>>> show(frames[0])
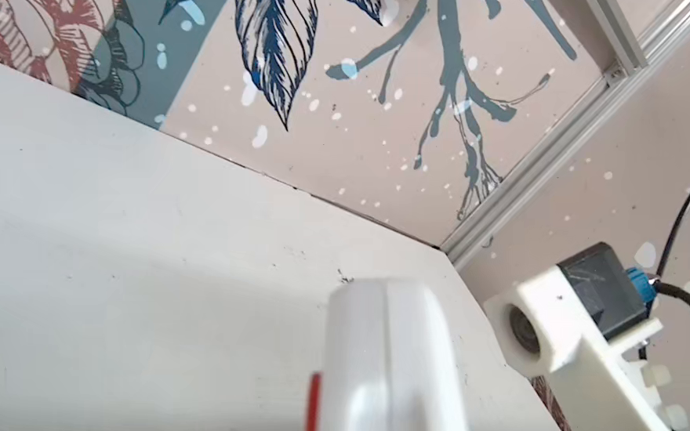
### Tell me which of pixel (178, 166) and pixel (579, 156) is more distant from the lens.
Pixel (579, 156) is deeper.

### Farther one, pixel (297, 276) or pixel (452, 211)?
pixel (452, 211)

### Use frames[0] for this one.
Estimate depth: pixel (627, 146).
Around 0.799 metres.

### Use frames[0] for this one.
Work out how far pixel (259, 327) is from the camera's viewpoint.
I'd say 0.427 metres.

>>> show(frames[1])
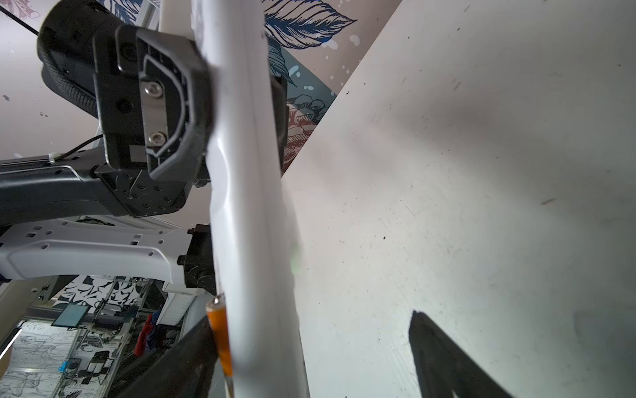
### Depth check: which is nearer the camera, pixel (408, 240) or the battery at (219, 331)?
The battery at (219, 331) is closest.

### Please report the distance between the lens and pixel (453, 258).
I'd say 0.191 metres.

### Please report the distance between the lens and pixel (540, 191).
Estimated at 0.163 metres.

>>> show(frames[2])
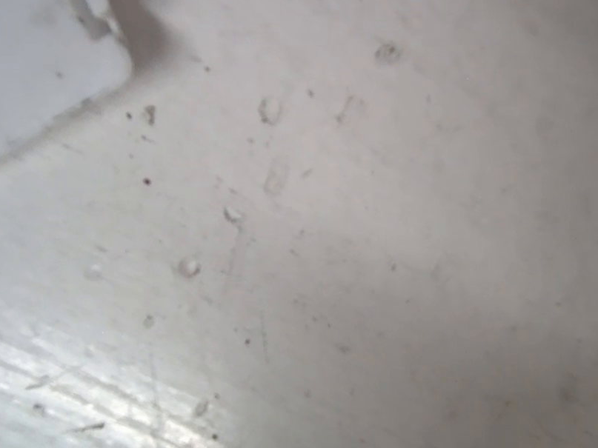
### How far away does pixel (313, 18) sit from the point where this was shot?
0.085 metres.

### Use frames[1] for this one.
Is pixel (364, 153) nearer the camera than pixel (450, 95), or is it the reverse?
pixel (450, 95)

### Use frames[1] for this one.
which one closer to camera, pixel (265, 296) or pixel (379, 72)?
The nearer one is pixel (265, 296).

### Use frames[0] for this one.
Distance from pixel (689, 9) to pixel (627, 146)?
It comes to 0.205 metres.

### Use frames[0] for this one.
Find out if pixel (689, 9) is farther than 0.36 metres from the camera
yes

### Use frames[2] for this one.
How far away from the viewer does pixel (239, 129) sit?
About 0.087 metres from the camera.

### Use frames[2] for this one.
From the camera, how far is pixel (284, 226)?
Close to 0.087 metres.

